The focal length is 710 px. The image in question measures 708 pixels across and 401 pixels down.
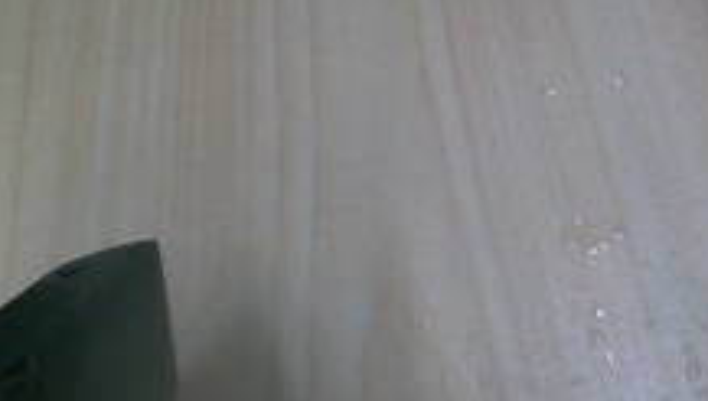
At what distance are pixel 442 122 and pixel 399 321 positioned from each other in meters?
0.034

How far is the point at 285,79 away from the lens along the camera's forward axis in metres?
0.123

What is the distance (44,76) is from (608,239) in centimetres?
9.8

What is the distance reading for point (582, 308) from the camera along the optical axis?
9.7 cm

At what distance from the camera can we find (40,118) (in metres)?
0.126

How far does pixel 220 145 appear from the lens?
119 mm

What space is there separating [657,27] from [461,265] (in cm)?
5.7

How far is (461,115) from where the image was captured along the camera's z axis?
11.5cm

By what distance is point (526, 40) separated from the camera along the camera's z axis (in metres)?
0.121

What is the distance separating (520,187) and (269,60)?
0.161ft

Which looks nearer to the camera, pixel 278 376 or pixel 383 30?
pixel 278 376

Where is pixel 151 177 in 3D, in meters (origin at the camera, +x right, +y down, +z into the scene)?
(-0.031, -0.004, 0.117)

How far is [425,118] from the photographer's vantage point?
11.6cm

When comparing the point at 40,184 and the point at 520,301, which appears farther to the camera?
the point at 40,184

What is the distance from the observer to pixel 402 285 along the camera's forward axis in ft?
0.336

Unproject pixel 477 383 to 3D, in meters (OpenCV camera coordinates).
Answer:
(0.017, 0.025, 0.094)

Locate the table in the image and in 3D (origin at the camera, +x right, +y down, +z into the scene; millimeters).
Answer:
[415, 79], at (11, -20, 120)
